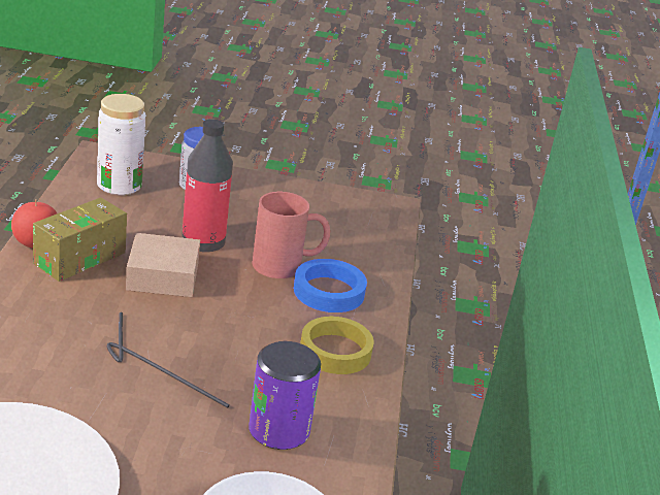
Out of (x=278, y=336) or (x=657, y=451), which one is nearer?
(x=657, y=451)

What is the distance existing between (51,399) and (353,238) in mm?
593

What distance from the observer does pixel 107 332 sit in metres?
1.435

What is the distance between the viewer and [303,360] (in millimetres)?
1260

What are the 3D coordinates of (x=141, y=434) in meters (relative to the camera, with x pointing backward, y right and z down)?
(-1.278, -0.220, 0.219)

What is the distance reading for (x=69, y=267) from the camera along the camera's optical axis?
1.522m

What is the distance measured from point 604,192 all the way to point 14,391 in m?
0.751

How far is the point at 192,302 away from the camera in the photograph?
4.985ft

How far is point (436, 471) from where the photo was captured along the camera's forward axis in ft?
7.324

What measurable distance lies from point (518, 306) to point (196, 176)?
623mm

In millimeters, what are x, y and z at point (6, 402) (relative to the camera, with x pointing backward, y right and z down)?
(-1266, -376, 181)

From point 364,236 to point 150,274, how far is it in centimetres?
38.3

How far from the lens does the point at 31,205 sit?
155.9 cm

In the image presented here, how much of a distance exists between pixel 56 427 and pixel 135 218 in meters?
0.510

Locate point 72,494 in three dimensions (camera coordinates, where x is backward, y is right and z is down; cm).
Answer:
(-117.4, -27.7, 26.6)

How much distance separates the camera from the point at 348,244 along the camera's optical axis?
5.606 ft

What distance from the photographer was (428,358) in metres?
2.560

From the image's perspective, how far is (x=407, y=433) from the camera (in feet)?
7.615

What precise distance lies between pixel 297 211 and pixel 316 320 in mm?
202
